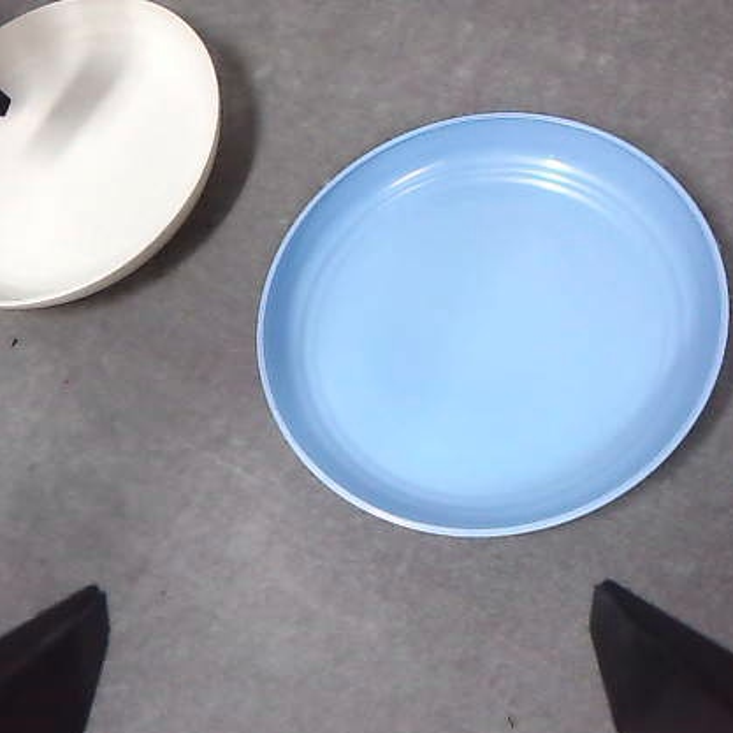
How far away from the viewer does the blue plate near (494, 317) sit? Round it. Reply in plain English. The depth of the blue plate near (494, 317) is 0.36 m.
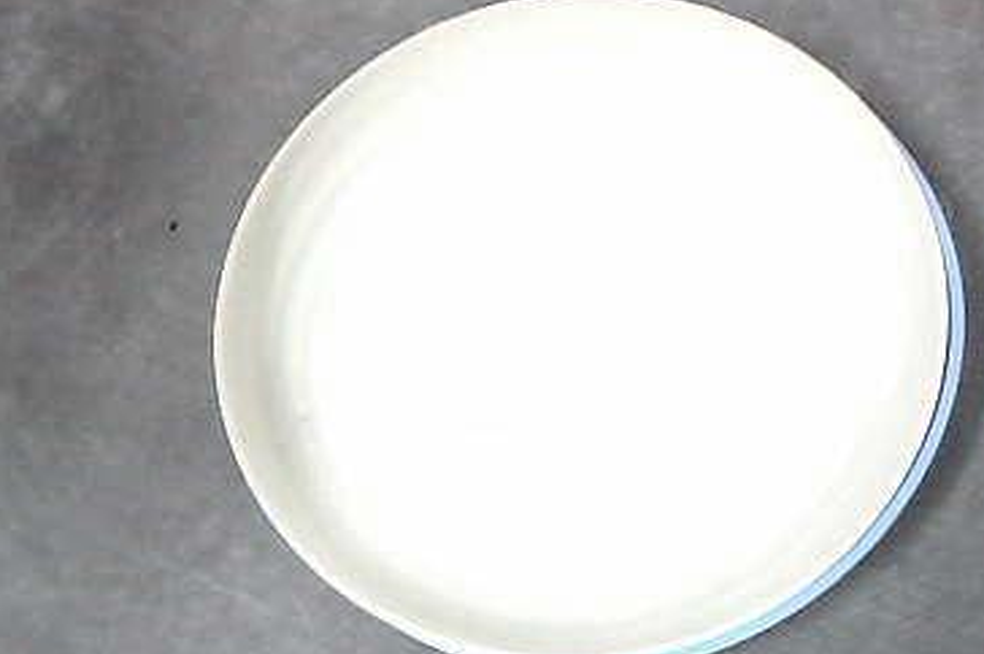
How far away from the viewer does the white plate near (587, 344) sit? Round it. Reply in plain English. The depth of the white plate near (587, 344) is 0.37 m.
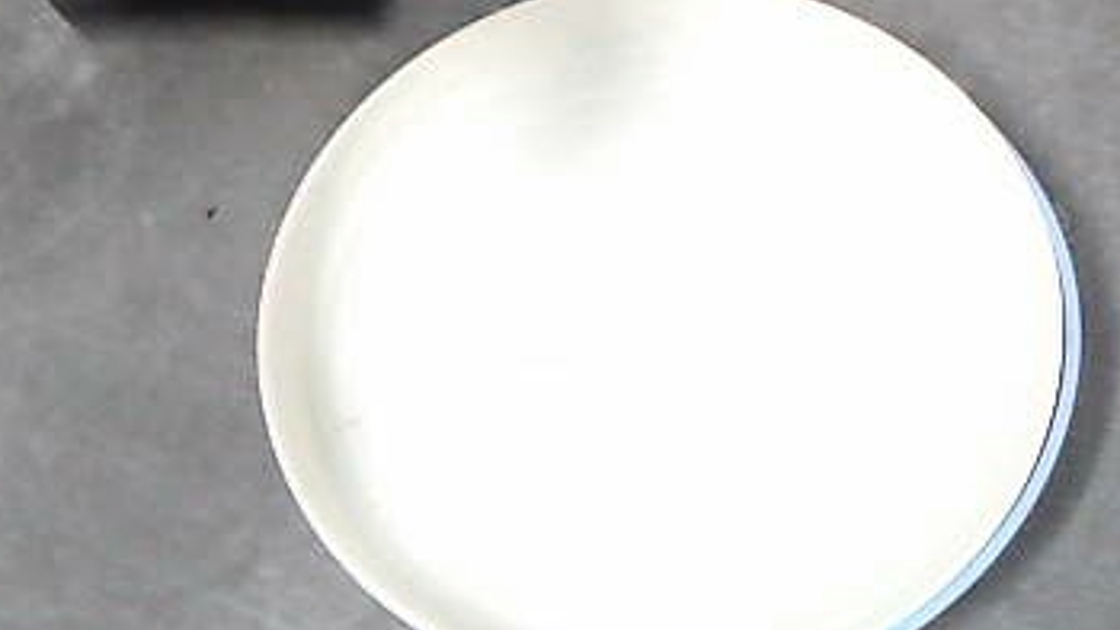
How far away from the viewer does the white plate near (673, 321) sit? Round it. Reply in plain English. The depth of the white plate near (673, 321) is 0.40 m.
